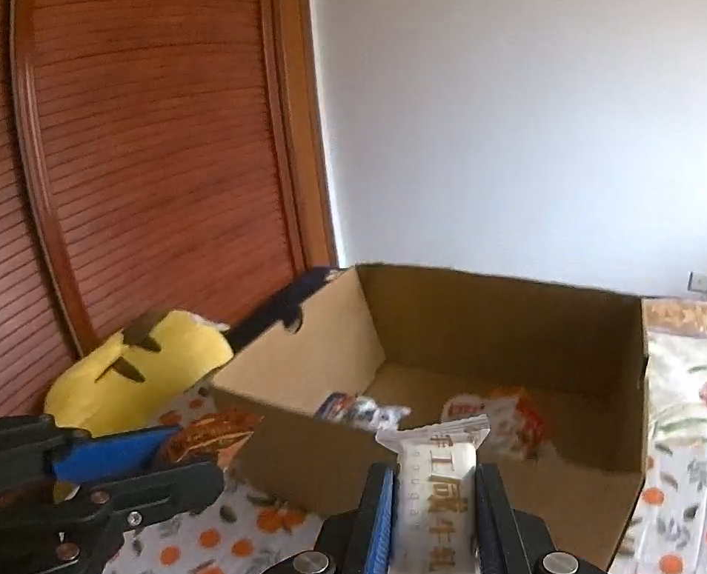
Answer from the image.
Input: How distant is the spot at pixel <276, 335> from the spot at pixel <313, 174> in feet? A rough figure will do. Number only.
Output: 6
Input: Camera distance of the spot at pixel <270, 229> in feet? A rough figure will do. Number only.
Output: 4
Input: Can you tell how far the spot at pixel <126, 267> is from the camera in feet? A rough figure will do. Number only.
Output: 3
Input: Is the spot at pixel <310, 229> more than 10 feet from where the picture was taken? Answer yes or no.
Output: No.
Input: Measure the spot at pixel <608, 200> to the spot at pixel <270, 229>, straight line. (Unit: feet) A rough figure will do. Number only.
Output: 5
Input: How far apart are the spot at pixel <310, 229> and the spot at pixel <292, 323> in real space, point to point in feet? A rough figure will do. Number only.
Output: 6
